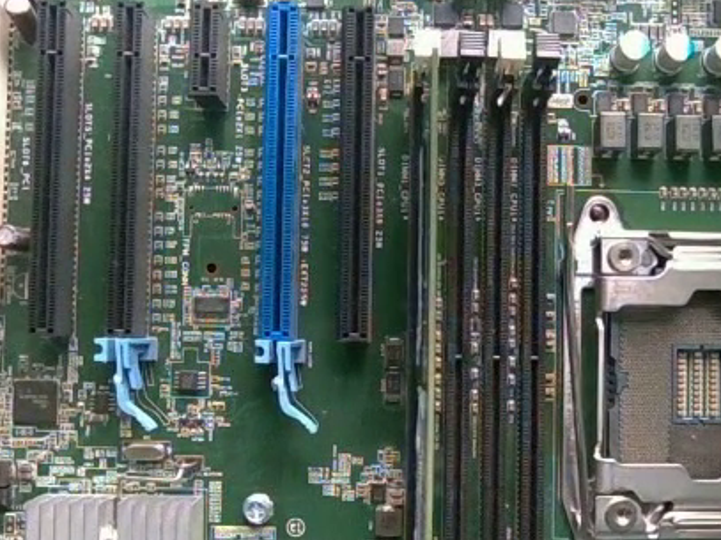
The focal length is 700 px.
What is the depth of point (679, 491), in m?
0.19
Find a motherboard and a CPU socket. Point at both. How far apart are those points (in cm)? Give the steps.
Motherboard: pixel (319, 250), depth ≈ 19.5 cm
CPU socket: pixel (700, 374), depth ≈ 19.4 cm
Gap across the image ≈ 11.2 cm
Depth gap = 19.5 − 19.4 = 0.1 cm
Straight-line distance = √(gap across the image² + depth gap²) = √(11.2² + 0.1²) = 11.2 cm
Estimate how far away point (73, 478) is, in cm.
19.1
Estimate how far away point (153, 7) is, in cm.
19.6
